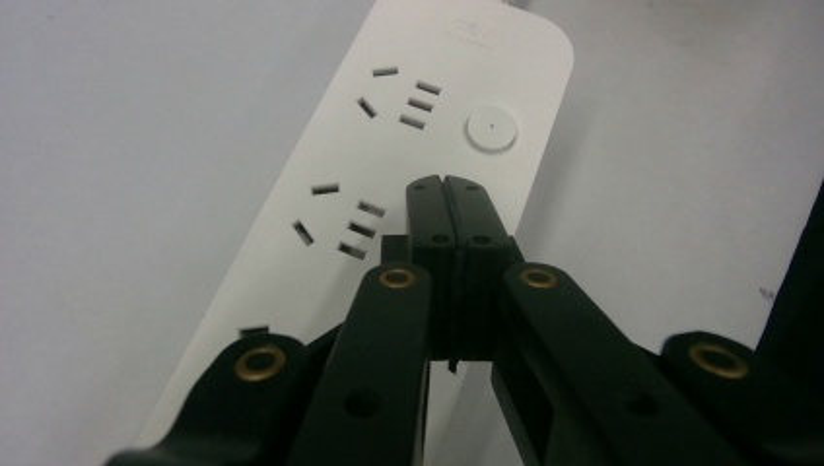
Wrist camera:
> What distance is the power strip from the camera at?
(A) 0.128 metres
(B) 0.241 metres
A
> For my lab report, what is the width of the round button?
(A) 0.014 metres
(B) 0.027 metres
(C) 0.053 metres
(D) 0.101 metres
A
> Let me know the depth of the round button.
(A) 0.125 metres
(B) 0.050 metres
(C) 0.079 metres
A
